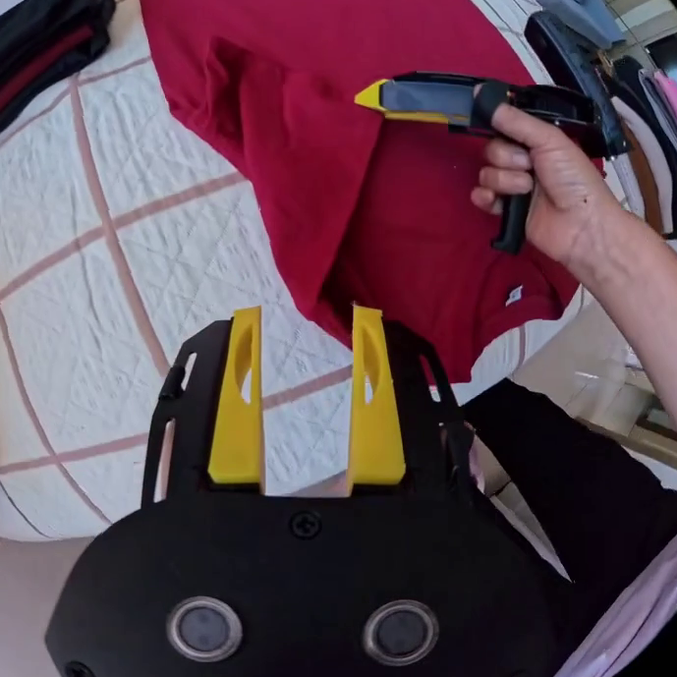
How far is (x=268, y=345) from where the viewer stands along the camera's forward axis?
0.735 feet

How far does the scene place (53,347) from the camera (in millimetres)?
168

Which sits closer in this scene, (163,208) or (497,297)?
(163,208)

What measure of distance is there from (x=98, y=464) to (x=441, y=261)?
0.40 meters

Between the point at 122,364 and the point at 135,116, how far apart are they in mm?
237

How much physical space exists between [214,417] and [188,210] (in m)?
0.19

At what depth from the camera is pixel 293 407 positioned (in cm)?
24.2

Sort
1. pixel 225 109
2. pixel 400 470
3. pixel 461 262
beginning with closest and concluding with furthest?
pixel 400 470
pixel 225 109
pixel 461 262

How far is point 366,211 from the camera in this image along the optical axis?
21.8 centimetres

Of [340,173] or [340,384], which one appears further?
[340,384]

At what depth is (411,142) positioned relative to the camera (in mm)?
219

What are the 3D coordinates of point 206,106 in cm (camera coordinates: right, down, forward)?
(-10.7, -20.1, 16.6)

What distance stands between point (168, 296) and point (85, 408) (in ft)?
0.47

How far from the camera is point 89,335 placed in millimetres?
178

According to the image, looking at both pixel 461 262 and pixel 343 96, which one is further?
pixel 461 262

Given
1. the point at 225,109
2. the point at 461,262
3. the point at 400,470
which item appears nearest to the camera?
the point at 400,470

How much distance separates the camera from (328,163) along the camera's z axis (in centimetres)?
20.2

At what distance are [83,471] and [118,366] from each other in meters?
0.14

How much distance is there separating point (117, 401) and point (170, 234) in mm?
159

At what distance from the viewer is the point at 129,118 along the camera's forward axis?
15.3cm

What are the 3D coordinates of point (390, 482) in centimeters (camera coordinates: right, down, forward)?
(1.4, 3.7, 6.7)

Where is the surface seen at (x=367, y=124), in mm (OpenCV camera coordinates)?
(33, -186, 198)

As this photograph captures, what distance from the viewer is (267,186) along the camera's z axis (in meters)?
0.19
